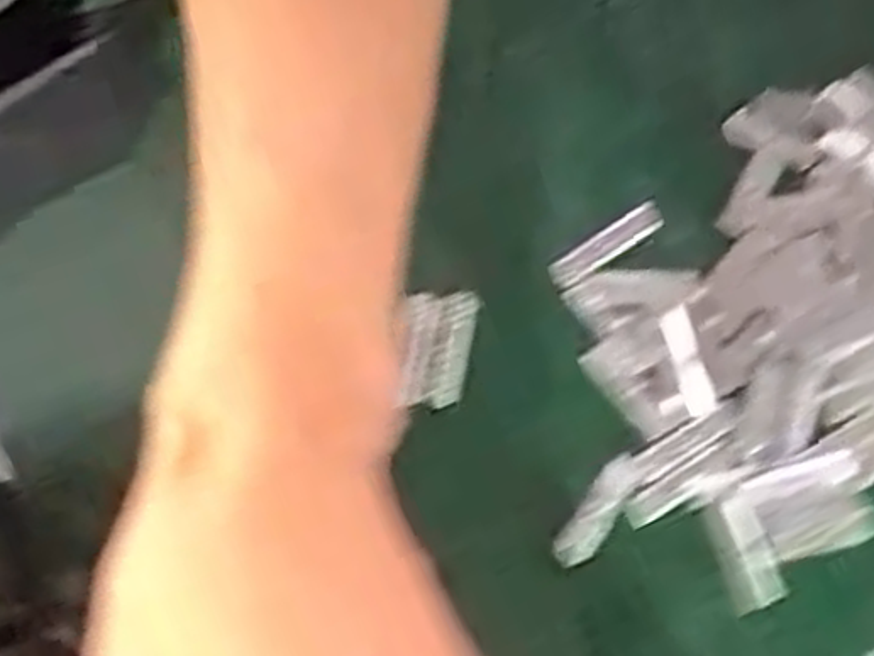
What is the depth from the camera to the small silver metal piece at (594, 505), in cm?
32.2
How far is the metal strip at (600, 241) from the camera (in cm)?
33.0
